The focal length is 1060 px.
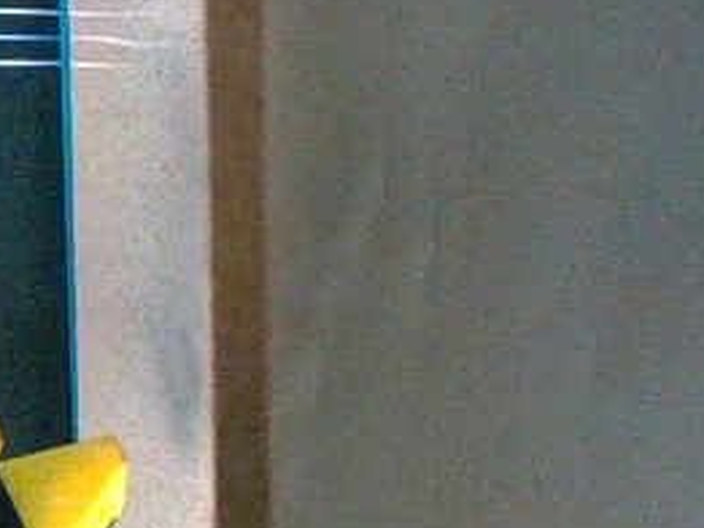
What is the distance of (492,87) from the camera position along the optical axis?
252 mm

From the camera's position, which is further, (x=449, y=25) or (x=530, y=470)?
(x=449, y=25)

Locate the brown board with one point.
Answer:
(233, 179)

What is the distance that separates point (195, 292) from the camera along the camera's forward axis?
0.472 m

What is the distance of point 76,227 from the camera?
0.700 meters

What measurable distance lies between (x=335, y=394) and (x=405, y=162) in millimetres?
86

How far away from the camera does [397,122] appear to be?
11.55 inches

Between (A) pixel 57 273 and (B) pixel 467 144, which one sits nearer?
(B) pixel 467 144

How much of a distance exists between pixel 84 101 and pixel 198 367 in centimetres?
26.5

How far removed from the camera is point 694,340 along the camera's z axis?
0.646 feet

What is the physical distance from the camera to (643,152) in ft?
0.681

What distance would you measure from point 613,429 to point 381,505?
0.110 metres

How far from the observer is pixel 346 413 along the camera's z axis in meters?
0.330

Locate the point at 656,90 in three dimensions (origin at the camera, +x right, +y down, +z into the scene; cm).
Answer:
(5.6, -3.2, 20.4)

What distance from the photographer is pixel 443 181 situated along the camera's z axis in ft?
0.894

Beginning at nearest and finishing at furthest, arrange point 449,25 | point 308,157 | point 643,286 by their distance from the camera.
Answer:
point 643,286 → point 449,25 → point 308,157

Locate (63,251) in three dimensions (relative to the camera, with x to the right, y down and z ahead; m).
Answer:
(-0.220, -0.009, 0.788)

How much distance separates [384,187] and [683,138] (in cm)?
11.5
